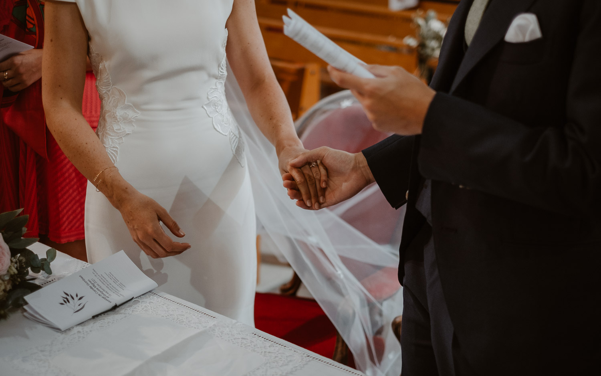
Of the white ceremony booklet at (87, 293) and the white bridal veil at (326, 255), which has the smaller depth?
The white ceremony booklet
